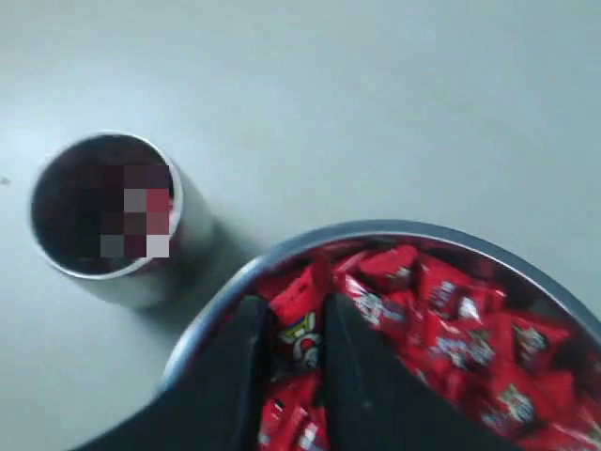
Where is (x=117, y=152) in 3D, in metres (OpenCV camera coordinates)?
(-0.086, -0.025, 0.222)

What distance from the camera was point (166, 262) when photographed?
0.669 ft

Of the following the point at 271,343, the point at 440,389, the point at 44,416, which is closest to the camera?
the point at 271,343

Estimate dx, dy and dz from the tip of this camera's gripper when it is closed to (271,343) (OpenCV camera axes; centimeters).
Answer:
(-0.6, -0.1, -1.5)

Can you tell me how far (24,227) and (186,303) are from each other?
0.109m

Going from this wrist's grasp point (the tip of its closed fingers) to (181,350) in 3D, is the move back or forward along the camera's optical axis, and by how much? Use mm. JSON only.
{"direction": "forward", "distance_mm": 95}

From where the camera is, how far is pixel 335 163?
0.287 m

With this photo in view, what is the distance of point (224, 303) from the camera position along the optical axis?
22.4 centimetres

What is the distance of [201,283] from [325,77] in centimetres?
15.6

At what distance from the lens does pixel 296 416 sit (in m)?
0.219

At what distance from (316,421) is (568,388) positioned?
11.9 cm

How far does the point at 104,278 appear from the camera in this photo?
0.186m

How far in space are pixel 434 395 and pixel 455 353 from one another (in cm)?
16.3

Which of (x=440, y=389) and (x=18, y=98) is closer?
(x=440, y=389)

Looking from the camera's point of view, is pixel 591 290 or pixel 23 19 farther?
pixel 23 19

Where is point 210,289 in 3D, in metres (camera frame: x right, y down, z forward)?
(-0.050, 0.047, 0.262)

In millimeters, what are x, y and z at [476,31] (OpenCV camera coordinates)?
(121, -119, 319)

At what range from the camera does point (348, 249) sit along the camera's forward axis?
238 mm

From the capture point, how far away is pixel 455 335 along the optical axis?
22.6cm

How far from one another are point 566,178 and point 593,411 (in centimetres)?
13.3

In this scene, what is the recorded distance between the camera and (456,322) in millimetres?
230

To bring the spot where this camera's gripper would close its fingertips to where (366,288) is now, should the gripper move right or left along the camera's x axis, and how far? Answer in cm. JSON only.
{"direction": "right", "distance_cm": 3.4}

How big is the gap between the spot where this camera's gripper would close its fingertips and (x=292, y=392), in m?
0.121

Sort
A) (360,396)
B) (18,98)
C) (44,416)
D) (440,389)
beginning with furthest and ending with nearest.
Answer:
1. (18,98)
2. (44,416)
3. (440,389)
4. (360,396)

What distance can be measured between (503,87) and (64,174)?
26.4cm

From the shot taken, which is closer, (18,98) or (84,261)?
(84,261)

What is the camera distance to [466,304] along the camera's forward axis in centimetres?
23.5
